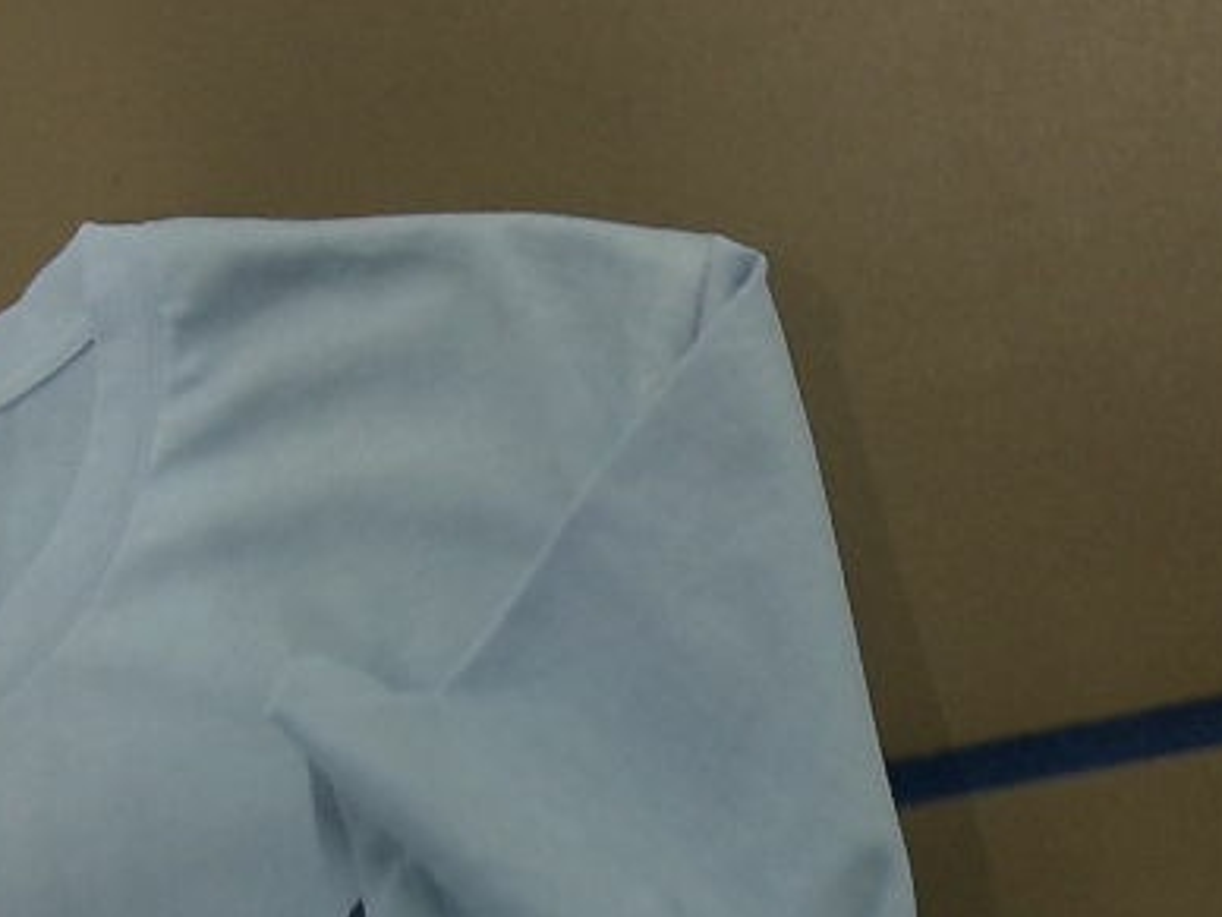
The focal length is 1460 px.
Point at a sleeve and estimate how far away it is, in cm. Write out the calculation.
Pixel: (628, 852)
Endpoints: (352, 849), (870, 728)
Apparent size = √((870 - 352)² + (849 - 728)²) = 532 px
True size ≈ 12.1 cm
Depth = focal length × true size / apparent size = 1460 × 12.1 / 532 = 33.2 cm
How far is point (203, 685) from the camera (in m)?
0.350
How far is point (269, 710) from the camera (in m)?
0.344
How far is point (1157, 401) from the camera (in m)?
0.302
